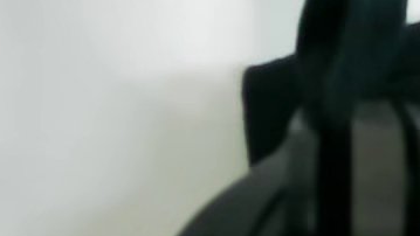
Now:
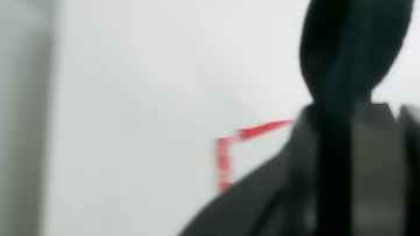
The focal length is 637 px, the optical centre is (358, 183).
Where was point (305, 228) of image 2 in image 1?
on the gripper
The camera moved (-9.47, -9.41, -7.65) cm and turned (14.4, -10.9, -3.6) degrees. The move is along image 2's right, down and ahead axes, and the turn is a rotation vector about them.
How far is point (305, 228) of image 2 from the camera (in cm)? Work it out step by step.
Same point in image 1: it moves with the camera, so can't triangulate
Depth by eye ~ 9.2 cm
